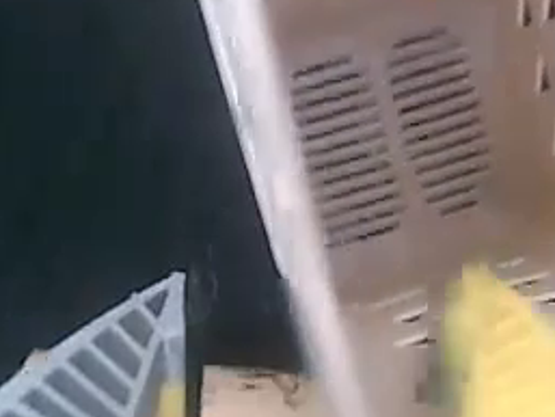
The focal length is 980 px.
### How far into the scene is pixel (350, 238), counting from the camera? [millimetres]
It's roughly 226 mm from the lens.

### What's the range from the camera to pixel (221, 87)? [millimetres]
245 mm, roughly.

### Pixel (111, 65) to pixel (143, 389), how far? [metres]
Around 0.145 m, point to point.

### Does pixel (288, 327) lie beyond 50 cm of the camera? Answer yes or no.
No

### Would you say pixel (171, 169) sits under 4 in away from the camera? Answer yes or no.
No

